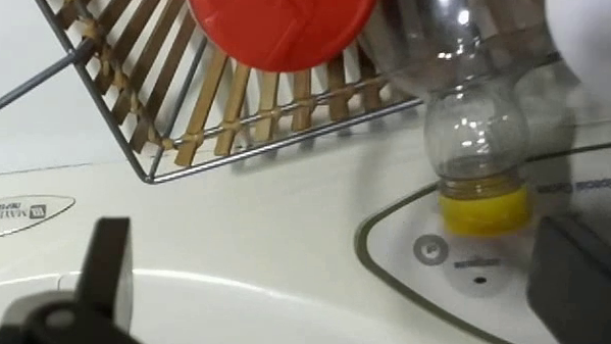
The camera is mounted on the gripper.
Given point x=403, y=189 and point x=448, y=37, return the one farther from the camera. point x=403, y=189
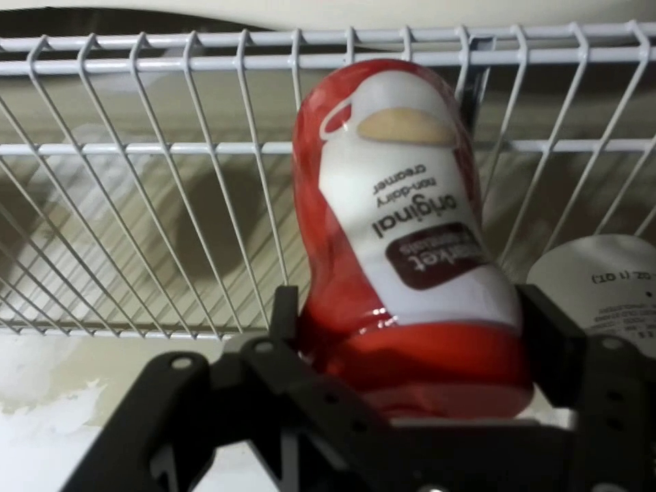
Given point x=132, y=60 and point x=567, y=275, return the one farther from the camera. point x=567, y=275
